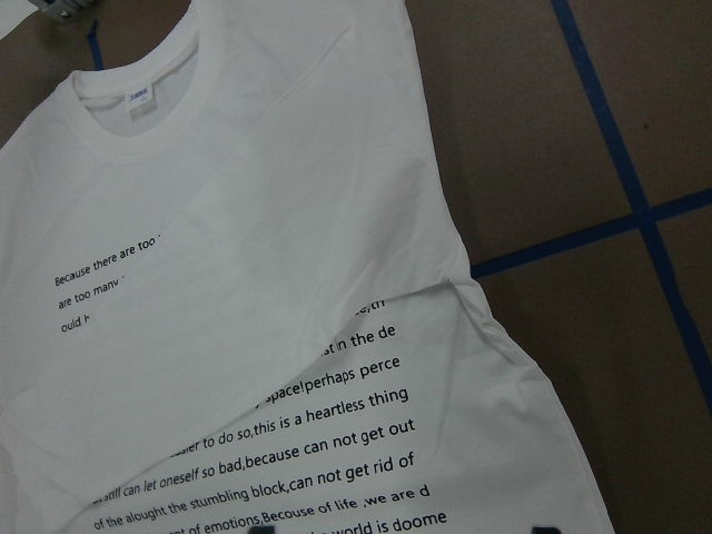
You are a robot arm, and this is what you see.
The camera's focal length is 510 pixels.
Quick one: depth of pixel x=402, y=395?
approx. 36.9 centimetres

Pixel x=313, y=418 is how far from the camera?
approx. 39.1 centimetres

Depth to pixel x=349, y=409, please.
approx. 38.0 centimetres

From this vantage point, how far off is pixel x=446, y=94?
approx. 38.6 centimetres

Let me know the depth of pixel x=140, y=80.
approx. 48.7 centimetres

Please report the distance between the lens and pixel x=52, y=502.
approx. 46.6 centimetres

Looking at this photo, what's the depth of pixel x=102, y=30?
approx. 51.1 centimetres

